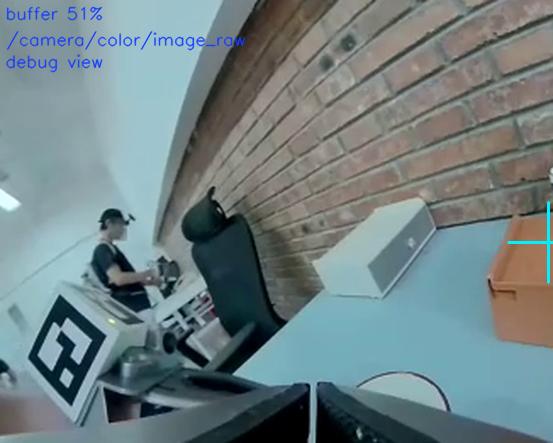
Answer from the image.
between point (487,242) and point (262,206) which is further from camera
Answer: The more distant is point (262,206).
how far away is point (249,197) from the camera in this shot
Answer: 110.1 centimeters or so.
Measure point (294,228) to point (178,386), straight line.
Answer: That's roughly 82.2 centimeters.
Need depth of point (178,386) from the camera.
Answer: Around 14.4 centimeters.
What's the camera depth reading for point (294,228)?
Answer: 95.1 centimeters.
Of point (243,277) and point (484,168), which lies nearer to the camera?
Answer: Point (484,168) is the nearer one.
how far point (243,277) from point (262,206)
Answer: 29.8 centimeters
